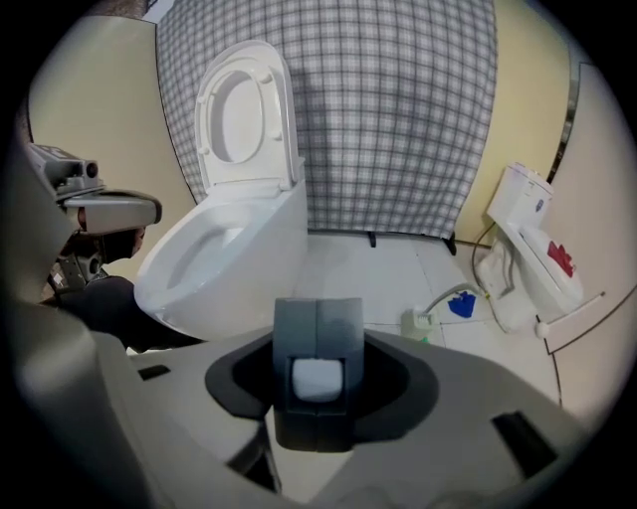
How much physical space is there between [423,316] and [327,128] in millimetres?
866

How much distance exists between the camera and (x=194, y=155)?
721 mm

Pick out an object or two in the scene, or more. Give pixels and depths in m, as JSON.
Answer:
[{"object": "white inset", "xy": [319, 378], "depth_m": 0.064}]

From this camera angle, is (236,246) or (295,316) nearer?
(295,316)

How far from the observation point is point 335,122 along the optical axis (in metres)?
0.516

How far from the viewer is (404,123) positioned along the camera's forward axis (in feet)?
1.538

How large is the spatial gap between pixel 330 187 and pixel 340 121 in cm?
31.6

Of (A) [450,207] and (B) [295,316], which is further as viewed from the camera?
(A) [450,207]

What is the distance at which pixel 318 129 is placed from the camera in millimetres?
545

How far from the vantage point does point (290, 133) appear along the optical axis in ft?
1.216

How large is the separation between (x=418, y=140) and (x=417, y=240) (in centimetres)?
61.6

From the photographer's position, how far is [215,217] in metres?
0.474

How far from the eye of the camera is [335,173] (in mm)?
684

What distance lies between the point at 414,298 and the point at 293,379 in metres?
0.756

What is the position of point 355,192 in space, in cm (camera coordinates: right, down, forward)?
(19.0, -30.9, 74.0)

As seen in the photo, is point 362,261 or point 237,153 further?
point 362,261

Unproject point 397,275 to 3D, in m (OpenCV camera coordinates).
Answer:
(0.410, 0.129, 0.728)

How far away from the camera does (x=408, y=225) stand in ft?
2.720
